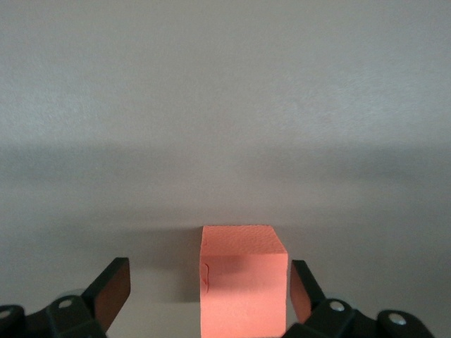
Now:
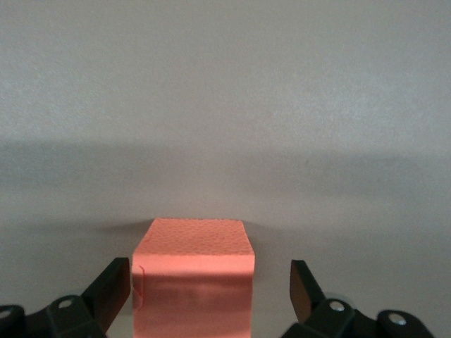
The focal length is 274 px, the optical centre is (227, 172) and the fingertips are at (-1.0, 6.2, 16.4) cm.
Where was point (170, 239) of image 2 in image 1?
[222, 242]
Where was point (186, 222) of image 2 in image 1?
[228, 228]
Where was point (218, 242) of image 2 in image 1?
[258, 244]
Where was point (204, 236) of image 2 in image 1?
[245, 239]
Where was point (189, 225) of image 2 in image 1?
[231, 231]
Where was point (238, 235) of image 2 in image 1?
[271, 238]
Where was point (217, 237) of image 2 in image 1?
[256, 240]
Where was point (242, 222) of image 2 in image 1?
[272, 227]
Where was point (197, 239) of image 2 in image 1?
[242, 242]
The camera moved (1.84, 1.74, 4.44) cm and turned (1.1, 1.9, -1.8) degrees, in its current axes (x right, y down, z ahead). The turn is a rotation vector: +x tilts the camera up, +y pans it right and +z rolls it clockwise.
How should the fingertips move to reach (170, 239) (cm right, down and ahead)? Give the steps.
Same point in image 1: (222, 242)
Lens distortion: small
With the camera's turn undone = (222, 242) rotated by (-1.1, -1.9, 1.8) degrees = (211, 247)
Disparity in x = 211 - 170 = 41 px
Pixels from centre = 211 - 227 = -16 px
Depth = (focal length * move right - pixels from centre * move ahead) / disparity = (274 * 1.84 - (-16) * 4.44) / 41 = (504.16 - (-71.04)) / 41 = 575.2 / 41 = 14.0 cm
Right of the camera = (x - centre x) * depth / focal length = (170 - 227) * 14.0 / 274 = -2.9 cm
Down from the camera = (y - centre y) * depth / focal length = (239 - 172) * 14.0 / 274 = 3.4 cm
From the fingertips = (right, down, depth) - fingertips = (-2.9, 3.4, 14.0) - (-1.0, 6.2, 16.4) = (-1.9, -2.8, -2.4) cm
Between the fingers? no
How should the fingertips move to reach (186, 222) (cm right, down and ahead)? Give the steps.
Same point in image 1: (228, 228)
Lens distortion: small
With the camera's turn undone = (228, 228) rotated by (-1.1, -1.9, 1.8) degrees = (217, 233)
Disparity in x = 217 - 186 = 31 px
Pixels from centre = 217 - 227 = -10 px
Depth = (focal length * move right - pixels from centre * move ahead) / disparity = (274 * 1.84 - (-10) * 4.44) / 31 = (504.16 - (-44.4)) / 31 = 548.56 / 31 = 17.7 cm
Right of the camera = (x - centre x) * depth / focal length = (186 - 227) * 17.7 / 274 = -2.6 cm
Down from the camera = (y - centre y) * depth / focal length = (222 - 172) * 17.7 / 274 = 3.2 cm
From the fingertips = (right, down, depth) - fingertips = (-2.6, 3.2, 17.7) - (-1.0, 6.2, 16.4) = (-1.6, -3.0, 1.3) cm
Between the fingers? no
